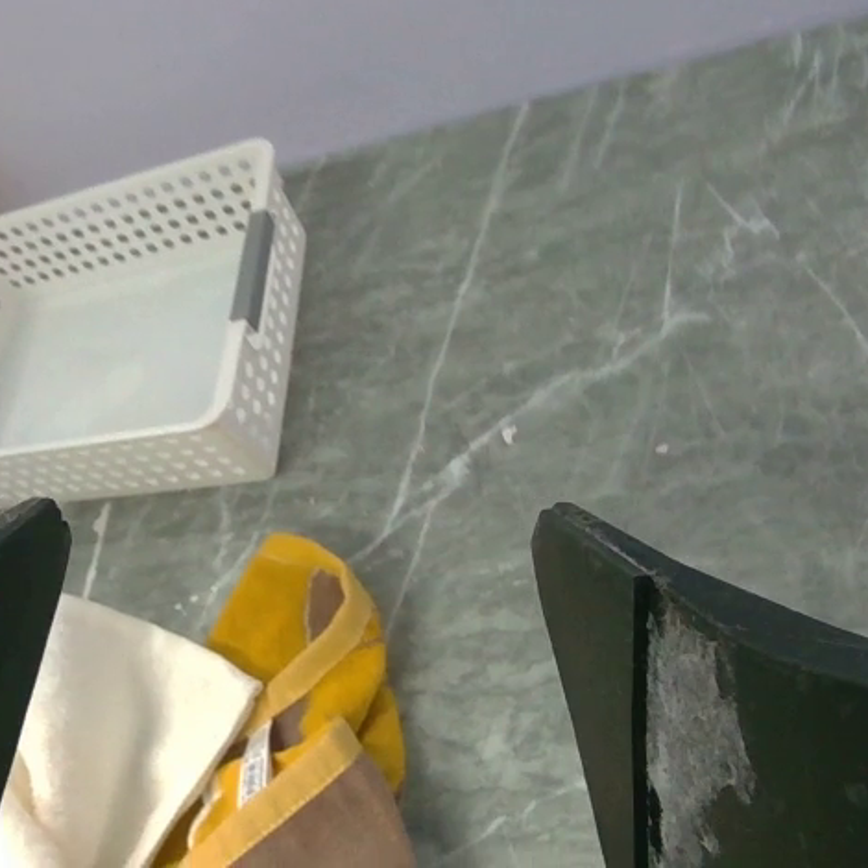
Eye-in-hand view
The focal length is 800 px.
* **forward gap from the gripper tips along the approach axis to the cream-white towel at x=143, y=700 (millimeters):** 77
* **tool tip to the white label at x=257, y=752 (millimeters):** 264
* **the cream-white towel lateral side vs the fingertips:** left
